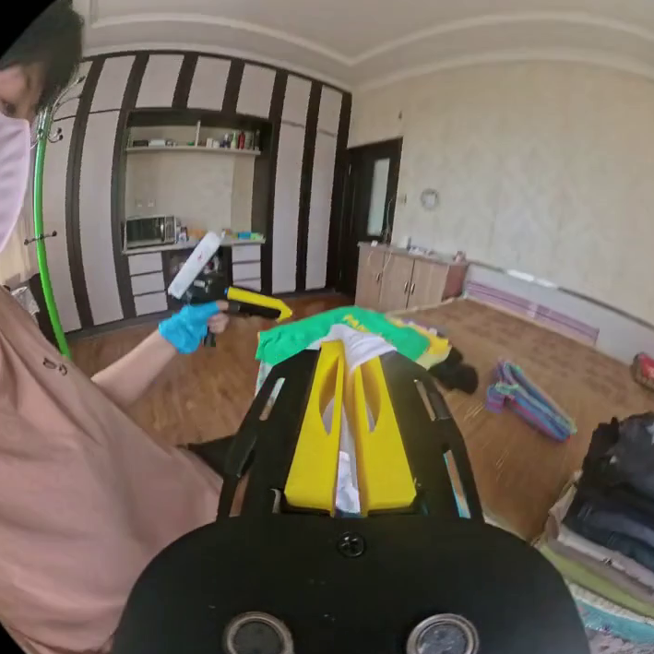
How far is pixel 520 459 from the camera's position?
2.000 ft

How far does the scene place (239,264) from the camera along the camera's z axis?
3.654 metres

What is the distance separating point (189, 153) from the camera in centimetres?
304.7

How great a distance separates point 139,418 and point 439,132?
14.090 ft

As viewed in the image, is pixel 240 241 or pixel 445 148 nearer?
pixel 445 148

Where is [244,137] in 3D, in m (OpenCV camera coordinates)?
(-1.333, -2.934, 3.341)

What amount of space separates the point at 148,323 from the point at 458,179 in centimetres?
437.7

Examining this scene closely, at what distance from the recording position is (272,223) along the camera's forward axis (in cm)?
372.8

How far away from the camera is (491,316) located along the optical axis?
211.8 cm

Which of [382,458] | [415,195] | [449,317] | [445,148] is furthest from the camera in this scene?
[415,195]

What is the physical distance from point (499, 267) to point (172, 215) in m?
4.075

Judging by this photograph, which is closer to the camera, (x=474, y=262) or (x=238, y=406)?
(x=238, y=406)

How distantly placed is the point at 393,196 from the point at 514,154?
1788 millimetres

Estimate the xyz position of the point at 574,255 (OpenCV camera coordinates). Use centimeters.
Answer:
(231.5, -73.6, 168.3)

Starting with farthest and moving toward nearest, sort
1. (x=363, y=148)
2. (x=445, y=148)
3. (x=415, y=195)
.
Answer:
(x=363, y=148), (x=415, y=195), (x=445, y=148)

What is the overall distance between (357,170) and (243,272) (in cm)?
251.6

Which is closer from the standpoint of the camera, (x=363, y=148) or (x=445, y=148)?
(x=445, y=148)

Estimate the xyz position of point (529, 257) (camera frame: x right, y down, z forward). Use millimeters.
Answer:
(2048, -746, 2076)

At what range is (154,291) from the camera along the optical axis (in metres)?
3.057

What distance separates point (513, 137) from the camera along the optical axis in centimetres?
187.6

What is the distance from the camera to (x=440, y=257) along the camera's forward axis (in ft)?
8.577

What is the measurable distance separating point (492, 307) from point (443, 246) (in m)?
0.993

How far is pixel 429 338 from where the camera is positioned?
47.09 inches
